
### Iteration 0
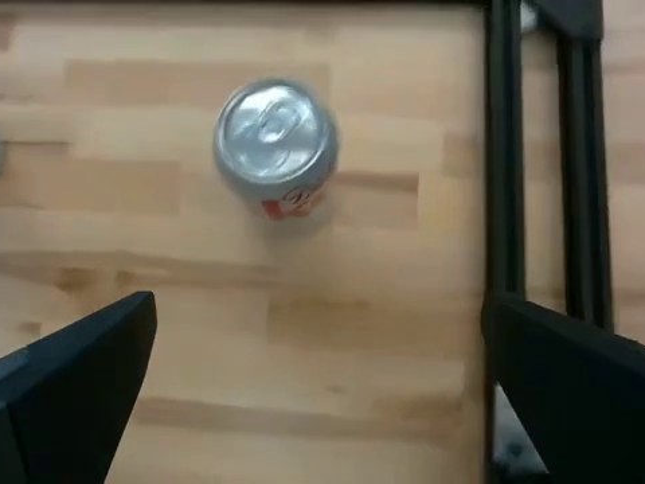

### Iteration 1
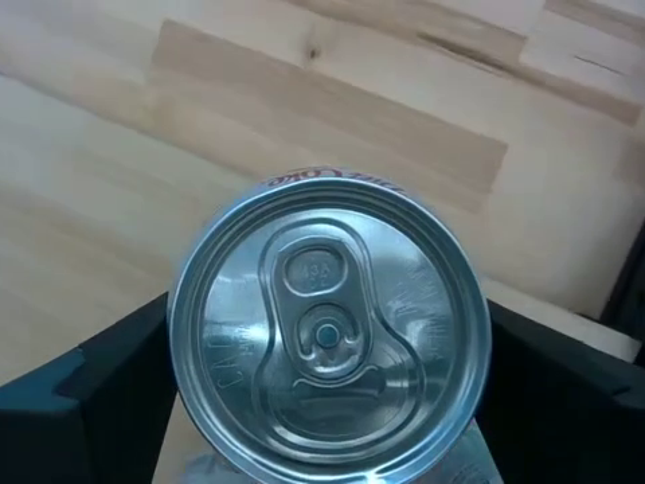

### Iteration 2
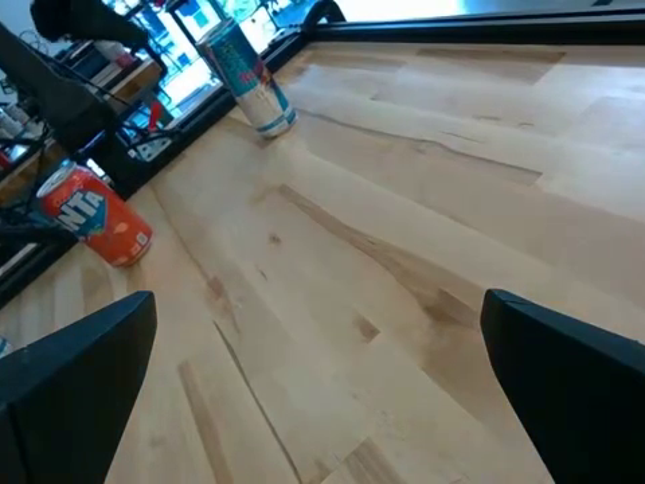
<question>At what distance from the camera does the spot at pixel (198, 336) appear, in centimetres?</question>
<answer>35.6</answer>
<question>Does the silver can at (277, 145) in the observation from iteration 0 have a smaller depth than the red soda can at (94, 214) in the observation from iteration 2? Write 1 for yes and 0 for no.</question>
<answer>1</answer>
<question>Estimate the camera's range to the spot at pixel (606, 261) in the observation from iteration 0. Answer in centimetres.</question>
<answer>31.8</answer>
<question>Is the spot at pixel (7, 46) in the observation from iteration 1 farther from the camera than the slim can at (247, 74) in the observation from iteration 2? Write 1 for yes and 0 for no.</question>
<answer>0</answer>
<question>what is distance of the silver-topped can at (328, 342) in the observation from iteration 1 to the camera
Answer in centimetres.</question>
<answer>8.8</answer>
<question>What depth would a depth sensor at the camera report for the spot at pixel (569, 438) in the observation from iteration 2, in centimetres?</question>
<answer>8.3</answer>
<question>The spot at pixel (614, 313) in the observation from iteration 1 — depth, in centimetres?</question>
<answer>25.9</answer>
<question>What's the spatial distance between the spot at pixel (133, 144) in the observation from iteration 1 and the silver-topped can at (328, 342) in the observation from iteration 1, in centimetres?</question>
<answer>18.1</answer>
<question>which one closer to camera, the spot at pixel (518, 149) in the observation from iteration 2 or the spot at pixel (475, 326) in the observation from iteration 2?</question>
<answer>spot at pixel (475, 326) in the observation from iteration 2</answer>
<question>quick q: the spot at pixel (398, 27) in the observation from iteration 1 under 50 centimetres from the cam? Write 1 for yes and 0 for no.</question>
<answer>1</answer>
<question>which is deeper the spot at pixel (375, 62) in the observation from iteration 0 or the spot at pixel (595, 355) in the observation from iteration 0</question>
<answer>spot at pixel (375, 62) in the observation from iteration 0</answer>
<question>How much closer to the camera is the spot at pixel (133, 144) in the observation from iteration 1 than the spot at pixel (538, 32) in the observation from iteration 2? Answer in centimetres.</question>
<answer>17.3</answer>
